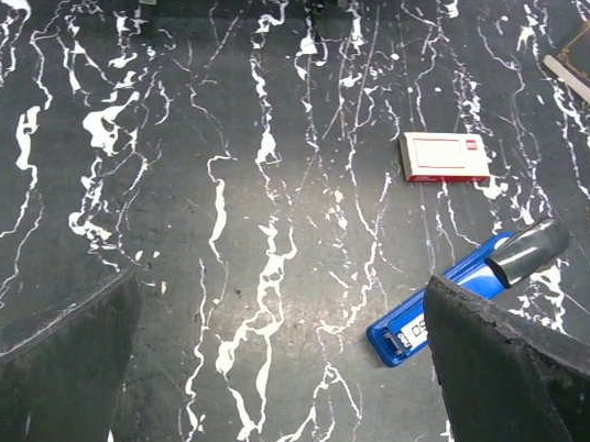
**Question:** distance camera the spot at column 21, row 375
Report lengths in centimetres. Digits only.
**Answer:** 8.3

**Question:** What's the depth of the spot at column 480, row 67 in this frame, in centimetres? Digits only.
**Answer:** 44.5

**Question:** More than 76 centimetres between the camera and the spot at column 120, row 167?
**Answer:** No

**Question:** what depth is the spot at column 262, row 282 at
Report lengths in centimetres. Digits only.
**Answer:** 33.8

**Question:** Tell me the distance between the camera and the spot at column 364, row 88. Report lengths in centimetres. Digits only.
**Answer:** 41.3

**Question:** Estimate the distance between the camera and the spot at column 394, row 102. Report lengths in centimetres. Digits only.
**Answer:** 41.4

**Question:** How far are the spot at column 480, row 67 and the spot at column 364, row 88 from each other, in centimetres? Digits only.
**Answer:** 12.0

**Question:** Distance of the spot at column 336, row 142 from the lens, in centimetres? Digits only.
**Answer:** 38.9

